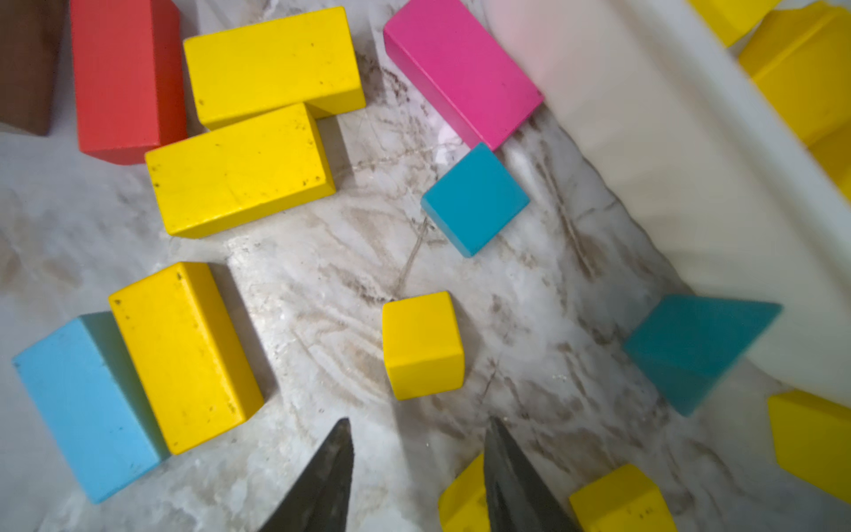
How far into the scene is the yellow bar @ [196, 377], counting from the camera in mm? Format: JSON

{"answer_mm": 107}

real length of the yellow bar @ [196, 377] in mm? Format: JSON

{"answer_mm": 58}

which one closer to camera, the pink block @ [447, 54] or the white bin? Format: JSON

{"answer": "white bin"}

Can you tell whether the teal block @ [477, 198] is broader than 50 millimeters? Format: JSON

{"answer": false}

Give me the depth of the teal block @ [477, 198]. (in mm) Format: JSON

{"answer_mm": 110}

